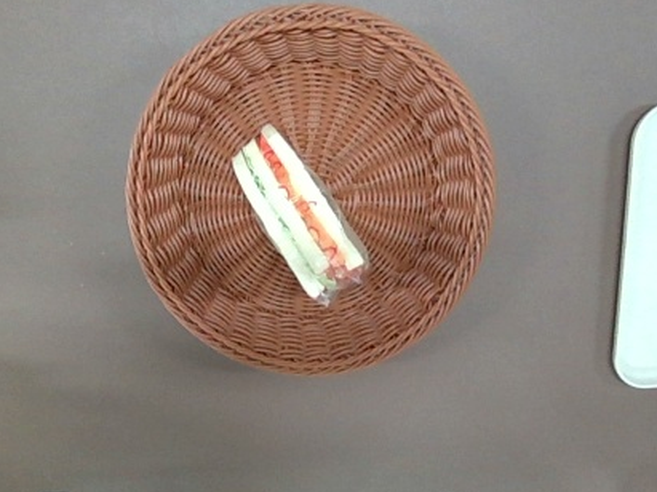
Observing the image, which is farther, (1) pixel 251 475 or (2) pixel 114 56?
(1) pixel 251 475

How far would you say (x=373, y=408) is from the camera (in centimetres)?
59.6

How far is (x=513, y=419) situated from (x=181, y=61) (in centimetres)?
44.7

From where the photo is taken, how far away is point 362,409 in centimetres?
59.5

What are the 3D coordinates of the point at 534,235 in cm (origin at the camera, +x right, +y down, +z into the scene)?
(18.6, -0.8, 57.1)

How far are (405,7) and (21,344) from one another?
0.451 metres

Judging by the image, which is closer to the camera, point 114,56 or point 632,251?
point 114,56

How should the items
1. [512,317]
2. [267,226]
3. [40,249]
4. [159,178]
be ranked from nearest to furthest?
[267,226]
[159,178]
[40,249]
[512,317]

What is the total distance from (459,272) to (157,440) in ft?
1.087

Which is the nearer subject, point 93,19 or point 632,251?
point 93,19

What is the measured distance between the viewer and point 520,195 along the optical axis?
0.562m

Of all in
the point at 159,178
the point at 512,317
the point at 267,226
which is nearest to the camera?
the point at 267,226

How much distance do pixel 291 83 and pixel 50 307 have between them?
295mm

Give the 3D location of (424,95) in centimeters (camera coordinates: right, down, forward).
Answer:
(7.5, -11.8, 50.5)

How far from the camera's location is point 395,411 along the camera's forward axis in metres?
0.598

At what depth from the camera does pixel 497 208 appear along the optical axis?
564 millimetres

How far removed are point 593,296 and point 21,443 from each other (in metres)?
0.568

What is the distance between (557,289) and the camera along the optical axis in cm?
58.2

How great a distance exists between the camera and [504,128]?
21.66 inches

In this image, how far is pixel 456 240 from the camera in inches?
20.63

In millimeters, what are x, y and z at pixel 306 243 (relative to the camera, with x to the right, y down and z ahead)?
(-16, -1, 449)

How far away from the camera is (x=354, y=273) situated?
43.8 cm

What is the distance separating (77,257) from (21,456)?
0.702ft
